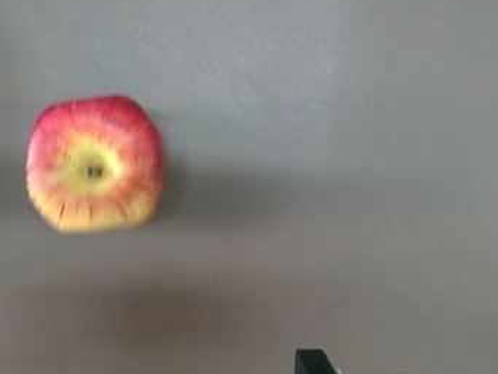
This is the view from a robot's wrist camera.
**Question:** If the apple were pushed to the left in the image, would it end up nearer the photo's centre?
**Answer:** No

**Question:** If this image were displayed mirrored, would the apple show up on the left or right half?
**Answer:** Right

